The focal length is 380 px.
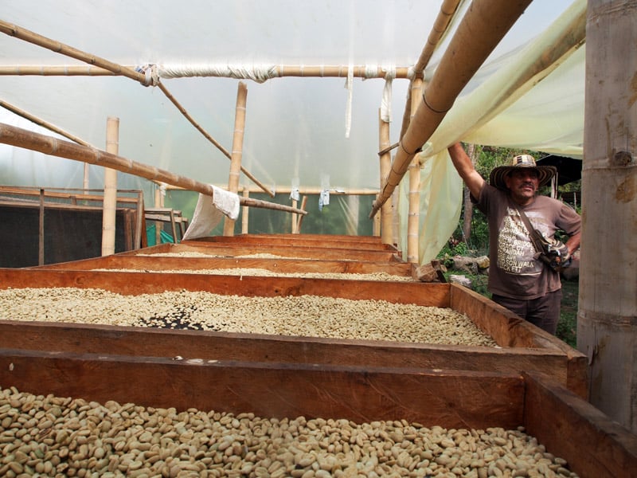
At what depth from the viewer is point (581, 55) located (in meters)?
2.20

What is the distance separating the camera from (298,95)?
695 cm

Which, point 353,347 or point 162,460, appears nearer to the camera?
point 162,460

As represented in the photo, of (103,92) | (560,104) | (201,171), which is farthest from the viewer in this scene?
(201,171)

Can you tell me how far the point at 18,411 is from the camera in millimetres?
957

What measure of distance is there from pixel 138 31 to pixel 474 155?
8198 mm

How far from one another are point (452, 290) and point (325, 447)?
1.48 metres

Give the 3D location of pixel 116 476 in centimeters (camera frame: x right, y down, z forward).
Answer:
(-43, 51, 81)

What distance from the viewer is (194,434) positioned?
917 mm

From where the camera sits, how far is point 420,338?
163 cm

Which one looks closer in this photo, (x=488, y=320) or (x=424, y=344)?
(x=424, y=344)

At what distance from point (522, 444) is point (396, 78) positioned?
16.3ft

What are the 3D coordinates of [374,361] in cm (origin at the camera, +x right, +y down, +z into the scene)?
(17, 38, 117)

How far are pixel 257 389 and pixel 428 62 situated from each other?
3.97 m

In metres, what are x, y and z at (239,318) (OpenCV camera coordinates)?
(-0.39, 0.39, 1.87)

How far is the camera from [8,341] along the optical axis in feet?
4.24

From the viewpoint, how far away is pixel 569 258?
2.25 metres

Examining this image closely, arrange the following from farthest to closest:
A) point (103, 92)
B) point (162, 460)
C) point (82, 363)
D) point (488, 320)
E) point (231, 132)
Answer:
point (231, 132)
point (103, 92)
point (488, 320)
point (82, 363)
point (162, 460)

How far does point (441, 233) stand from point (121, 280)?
10.8ft

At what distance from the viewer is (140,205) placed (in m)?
4.77

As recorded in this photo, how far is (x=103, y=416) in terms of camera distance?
961 mm

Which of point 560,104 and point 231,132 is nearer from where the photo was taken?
point 560,104

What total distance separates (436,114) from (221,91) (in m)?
5.67
